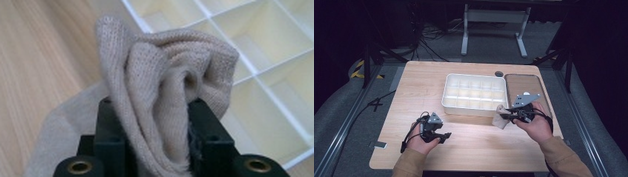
nearer item, the surface at (17, 110) vs the bunched sock at (163, 90)	the bunched sock at (163, 90)
deeper object, the surface at (227, 0) vs the surface at (64, 47)	the surface at (227, 0)
closer: the surface at (86, 42) or the surface at (18, 165)	the surface at (18, 165)
camera depth of the surface at (50, 80)	244 mm
